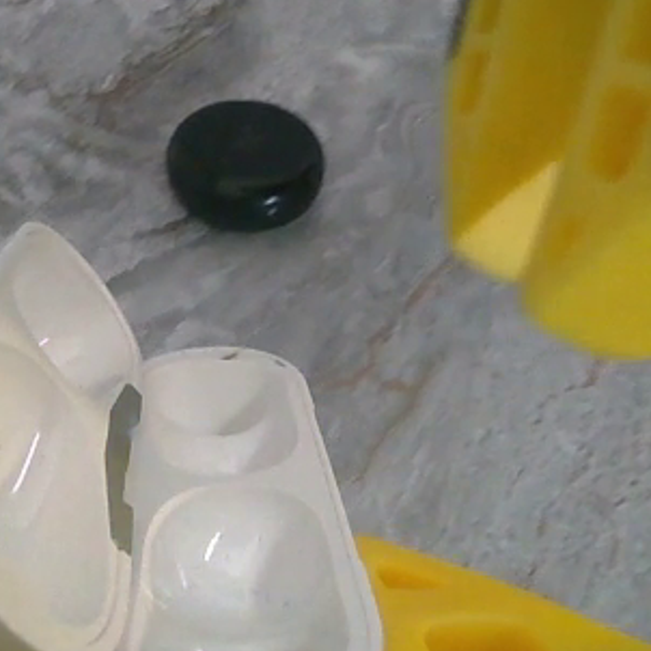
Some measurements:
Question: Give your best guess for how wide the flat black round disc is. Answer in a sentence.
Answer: I'd put it at 48 mm.

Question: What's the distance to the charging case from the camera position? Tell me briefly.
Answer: Estimated at 65 mm.

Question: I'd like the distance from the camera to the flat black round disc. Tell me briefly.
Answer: 255 mm, roughly.

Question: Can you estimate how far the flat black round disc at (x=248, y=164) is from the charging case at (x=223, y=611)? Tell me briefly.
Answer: Straight line: 199 mm.

